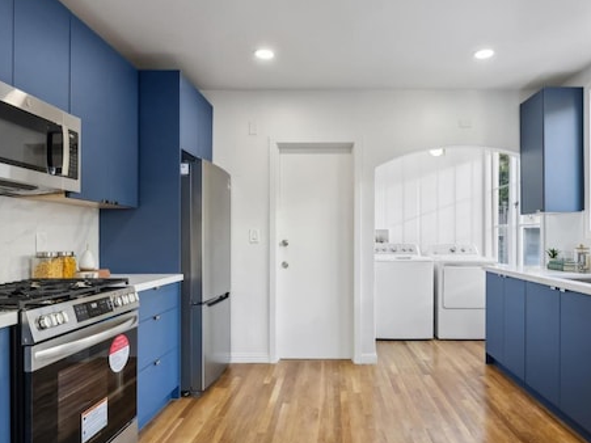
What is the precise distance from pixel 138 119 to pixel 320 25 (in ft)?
4.74

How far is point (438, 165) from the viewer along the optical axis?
5.40 meters

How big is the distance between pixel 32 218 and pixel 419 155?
14.5 feet

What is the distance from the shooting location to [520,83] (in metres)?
3.46

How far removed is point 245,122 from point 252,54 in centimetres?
84

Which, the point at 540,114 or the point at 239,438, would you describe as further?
the point at 540,114

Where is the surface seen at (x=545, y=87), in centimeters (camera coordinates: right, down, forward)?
(217, -116, 339)

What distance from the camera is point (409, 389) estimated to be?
118 inches

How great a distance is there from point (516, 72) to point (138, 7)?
2.82 meters

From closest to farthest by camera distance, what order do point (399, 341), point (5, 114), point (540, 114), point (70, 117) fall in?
point (5, 114)
point (70, 117)
point (540, 114)
point (399, 341)

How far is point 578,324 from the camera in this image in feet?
7.08

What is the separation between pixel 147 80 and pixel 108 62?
0.41 metres

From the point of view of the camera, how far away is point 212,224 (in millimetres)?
3241

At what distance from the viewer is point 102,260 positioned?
3041mm

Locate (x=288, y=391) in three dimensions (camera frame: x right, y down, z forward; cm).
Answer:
(-4, 126, 304)

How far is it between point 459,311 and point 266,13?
3489mm

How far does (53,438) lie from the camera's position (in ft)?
5.19

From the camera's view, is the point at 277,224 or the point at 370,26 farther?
the point at 277,224

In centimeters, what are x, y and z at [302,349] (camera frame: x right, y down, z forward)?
(7, 120, 384)

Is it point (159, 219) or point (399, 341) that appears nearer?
point (159, 219)

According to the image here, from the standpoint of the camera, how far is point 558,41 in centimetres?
268

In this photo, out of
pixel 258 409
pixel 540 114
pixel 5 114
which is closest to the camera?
pixel 5 114

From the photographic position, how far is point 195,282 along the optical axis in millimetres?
3036
